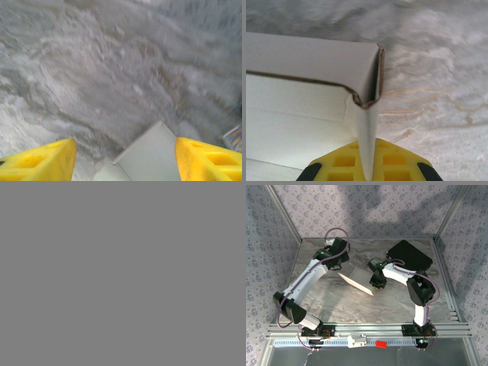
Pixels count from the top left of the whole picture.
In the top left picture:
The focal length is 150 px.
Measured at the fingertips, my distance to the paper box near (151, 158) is 28.3 cm.
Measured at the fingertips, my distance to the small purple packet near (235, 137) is 39.6 cm.
